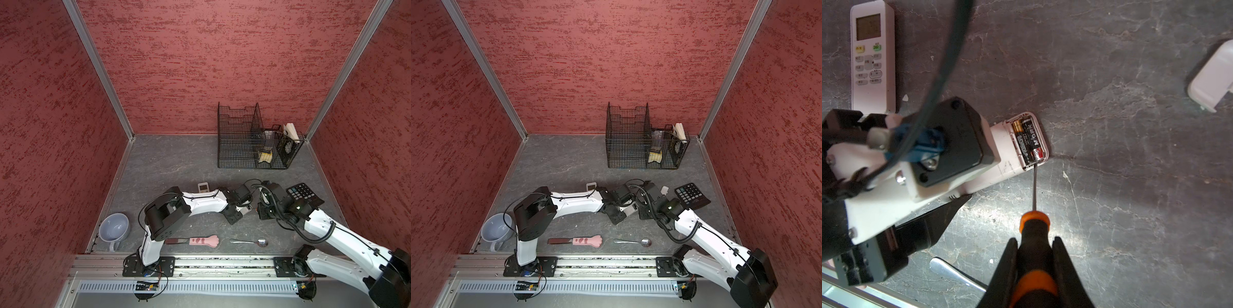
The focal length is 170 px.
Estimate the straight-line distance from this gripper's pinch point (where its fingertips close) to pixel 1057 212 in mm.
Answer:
96

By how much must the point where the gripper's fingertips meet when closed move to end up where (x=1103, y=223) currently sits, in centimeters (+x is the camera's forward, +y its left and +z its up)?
(8.0, -7.7, -1.8)

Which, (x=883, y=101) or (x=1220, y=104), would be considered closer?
(x=1220, y=104)

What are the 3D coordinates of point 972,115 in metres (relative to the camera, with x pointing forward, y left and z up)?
(0.083, 0.026, 0.017)

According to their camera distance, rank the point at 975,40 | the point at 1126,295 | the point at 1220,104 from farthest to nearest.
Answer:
the point at 975,40 → the point at 1126,295 → the point at 1220,104

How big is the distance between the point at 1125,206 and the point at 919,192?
0.176m

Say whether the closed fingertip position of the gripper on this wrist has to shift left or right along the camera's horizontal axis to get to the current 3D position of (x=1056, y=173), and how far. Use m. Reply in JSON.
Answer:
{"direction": "right", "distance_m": 0.030}

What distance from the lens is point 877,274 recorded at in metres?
0.105

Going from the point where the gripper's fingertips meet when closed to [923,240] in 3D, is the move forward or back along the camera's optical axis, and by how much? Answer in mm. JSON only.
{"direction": "forward", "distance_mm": 33}

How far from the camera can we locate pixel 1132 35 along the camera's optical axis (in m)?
0.166

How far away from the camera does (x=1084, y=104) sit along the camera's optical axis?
0.581ft

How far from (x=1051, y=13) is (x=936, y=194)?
200 millimetres

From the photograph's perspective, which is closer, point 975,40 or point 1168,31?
point 1168,31

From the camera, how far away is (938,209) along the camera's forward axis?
14.5 cm

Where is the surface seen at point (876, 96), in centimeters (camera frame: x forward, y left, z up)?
(21.4, 18.3, 6.6)

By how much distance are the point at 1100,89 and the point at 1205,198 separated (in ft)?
0.446

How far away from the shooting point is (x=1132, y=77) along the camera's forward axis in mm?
166

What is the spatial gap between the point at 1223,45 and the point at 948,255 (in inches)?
13.48

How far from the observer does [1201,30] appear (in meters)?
0.153

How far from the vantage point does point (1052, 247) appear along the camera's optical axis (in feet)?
0.255

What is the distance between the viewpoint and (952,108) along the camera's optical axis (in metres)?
0.079

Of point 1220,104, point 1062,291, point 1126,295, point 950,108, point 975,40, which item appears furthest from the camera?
point 975,40

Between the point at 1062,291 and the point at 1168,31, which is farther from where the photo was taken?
the point at 1168,31

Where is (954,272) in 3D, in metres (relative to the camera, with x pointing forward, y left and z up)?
(0.213, 0.087, -0.133)

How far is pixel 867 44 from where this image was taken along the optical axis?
215 mm

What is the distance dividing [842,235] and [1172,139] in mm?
254

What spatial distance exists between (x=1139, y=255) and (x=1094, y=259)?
0.139ft
